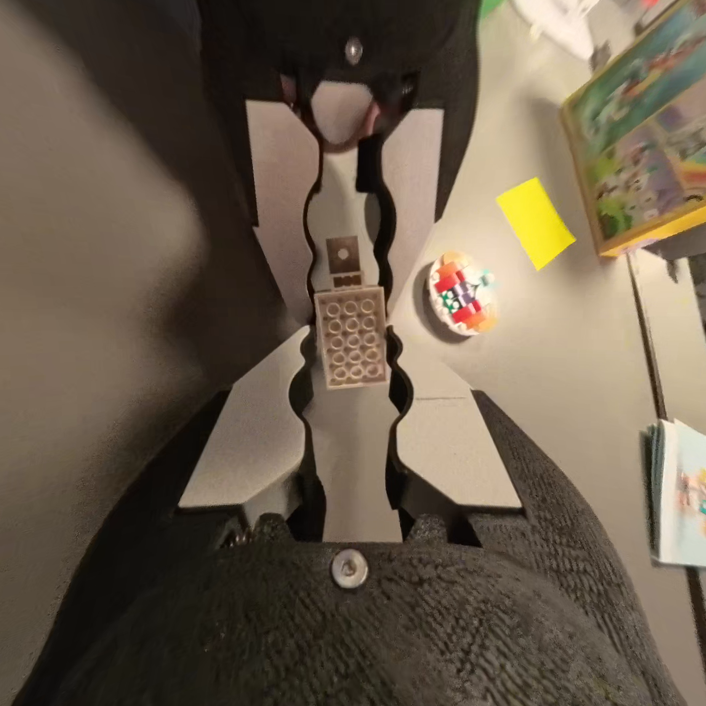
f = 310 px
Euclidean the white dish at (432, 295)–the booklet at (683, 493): 0.328 meters
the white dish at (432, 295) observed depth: 0.212 meters
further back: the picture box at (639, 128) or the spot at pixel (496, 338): the picture box at (639, 128)
